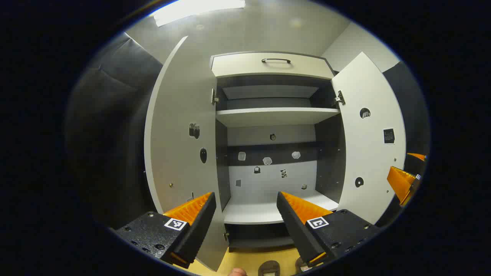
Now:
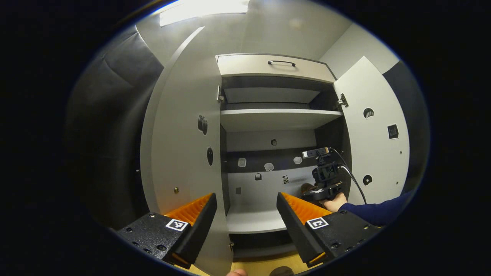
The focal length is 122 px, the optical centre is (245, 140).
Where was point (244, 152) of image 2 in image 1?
[244, 146]
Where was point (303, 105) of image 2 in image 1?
[303, 100]
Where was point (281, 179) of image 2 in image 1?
[279, 173]
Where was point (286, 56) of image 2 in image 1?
[284, 53]
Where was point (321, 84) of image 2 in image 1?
[319, 81]
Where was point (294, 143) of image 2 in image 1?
[292, 138]
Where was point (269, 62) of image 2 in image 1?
[263, 60]
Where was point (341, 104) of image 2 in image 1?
[338, 101]
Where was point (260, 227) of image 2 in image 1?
[257, 219]
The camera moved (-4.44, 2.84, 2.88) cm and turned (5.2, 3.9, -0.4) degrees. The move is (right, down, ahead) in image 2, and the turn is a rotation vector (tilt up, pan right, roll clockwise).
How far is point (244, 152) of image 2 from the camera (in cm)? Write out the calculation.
Match in image 1: (244, 146)
Lens distortion: small
With the camera's turn undone = (244, 146) rotated by (-5.2, -3.9, 0.4) degrees = (236, 157)
Parallax in x = 236 − 244 = -8 px, too small to triangulate
Depth ≈ 58.5 cm
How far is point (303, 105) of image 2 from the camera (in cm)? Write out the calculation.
Match in image 1: (303, 100)
Lens distortion: too large to triangulate
Depth ≈ 63.6 cm
